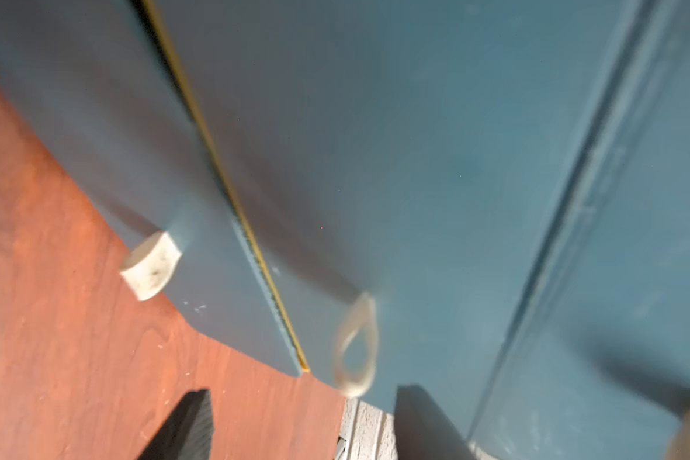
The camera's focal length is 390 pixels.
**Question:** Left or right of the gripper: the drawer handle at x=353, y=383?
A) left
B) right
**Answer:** B

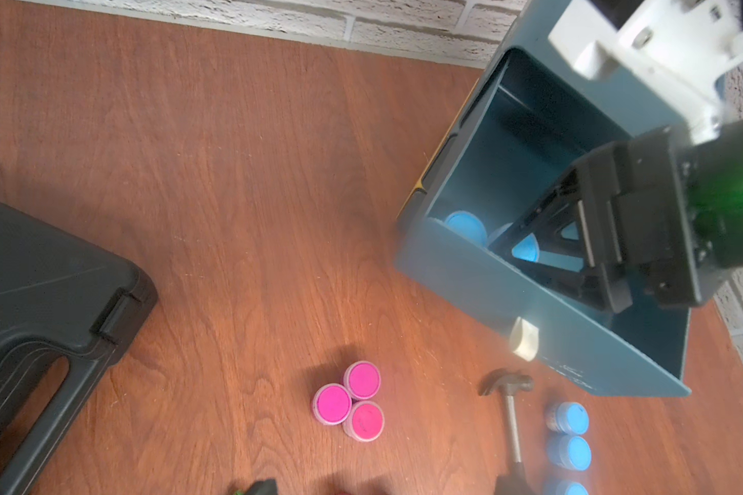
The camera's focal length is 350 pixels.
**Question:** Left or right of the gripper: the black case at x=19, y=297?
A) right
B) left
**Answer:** B

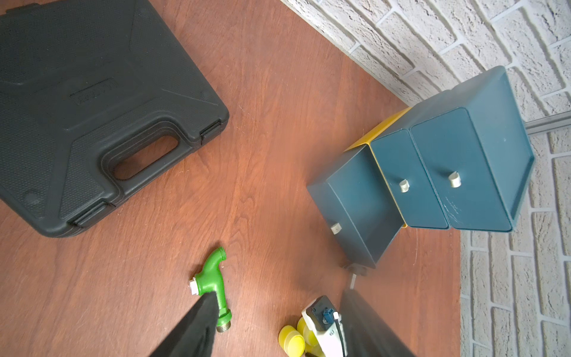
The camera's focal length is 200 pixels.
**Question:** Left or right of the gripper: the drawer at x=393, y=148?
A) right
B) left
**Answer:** A

